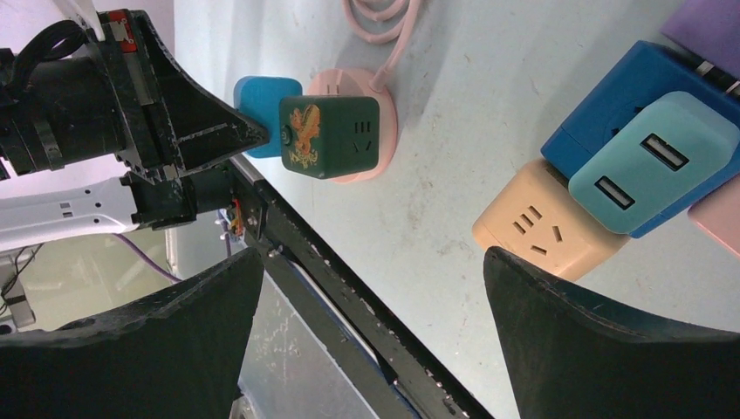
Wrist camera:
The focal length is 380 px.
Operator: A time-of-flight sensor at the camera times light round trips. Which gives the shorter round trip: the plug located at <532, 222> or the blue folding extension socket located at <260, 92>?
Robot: the plug
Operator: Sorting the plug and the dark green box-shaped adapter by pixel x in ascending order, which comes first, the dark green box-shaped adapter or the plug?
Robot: the dark green box-shaped adapter
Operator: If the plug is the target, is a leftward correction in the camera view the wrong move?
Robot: yes
